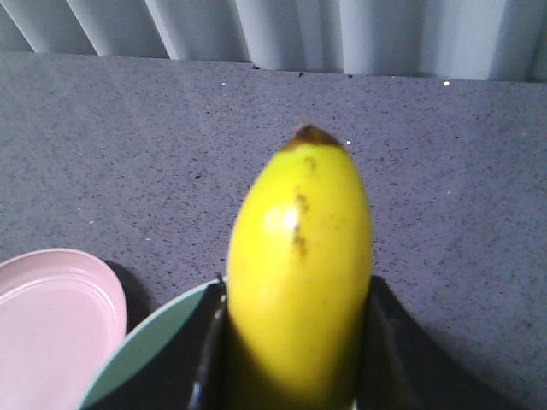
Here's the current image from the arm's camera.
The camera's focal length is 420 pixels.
How much distance separates the camera from point x=516, y=62 in metres? A rough figure will do. Just the number. Answer: 0.44
How much distance separates the camera from point x=279, y=318 in metres? A rough figure will do. Just the number. Answer: 0.08
How much distance separates the camera from point x=338, y=216 in metres? A rough figure will do. Just the number. Answer: 0.09
How much distance separates the camera from point x=97, y=70 in metres? A rough figure will do. Just the number. Answer: 0.64
